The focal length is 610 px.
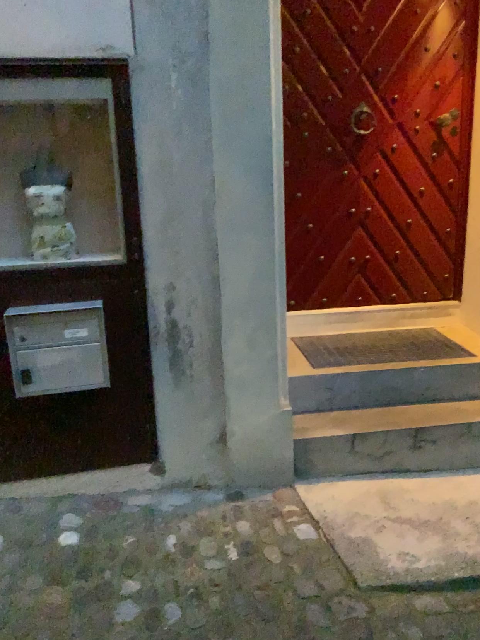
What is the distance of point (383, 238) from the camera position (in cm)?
334

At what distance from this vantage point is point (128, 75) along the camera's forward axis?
208 cm

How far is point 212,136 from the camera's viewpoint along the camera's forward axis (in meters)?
2.18

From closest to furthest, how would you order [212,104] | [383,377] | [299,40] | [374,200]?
1. [212,104]
2. [383,377]
3. [299,40]
4. [374,200]

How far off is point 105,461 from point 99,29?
1559 mm

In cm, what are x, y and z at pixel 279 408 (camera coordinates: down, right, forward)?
(36, 16, 249)

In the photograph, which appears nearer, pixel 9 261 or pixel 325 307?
pixel 9 261

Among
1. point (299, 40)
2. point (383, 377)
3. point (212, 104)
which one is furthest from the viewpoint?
point (299, 40)

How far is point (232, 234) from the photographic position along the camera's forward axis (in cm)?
228

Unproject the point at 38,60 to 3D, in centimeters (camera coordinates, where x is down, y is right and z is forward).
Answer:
(-85, -66, 201)

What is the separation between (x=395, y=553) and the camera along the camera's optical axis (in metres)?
2.11

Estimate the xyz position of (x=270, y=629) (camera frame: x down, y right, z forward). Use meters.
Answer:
(0.87, 0.09, 1.75)

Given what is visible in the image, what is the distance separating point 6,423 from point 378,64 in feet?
8.03

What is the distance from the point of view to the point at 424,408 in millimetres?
2709

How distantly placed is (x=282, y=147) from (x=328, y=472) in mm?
1609

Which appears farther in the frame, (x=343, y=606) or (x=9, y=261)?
(x=9, y=261)

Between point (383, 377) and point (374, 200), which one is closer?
point (383, 377)

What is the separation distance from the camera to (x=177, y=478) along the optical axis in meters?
2.49

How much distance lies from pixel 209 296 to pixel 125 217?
42 cm

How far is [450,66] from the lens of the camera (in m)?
3.15

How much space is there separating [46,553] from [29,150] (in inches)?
56.0

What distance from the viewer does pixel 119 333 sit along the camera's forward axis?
2.29 metres

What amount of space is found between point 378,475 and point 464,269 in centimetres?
129
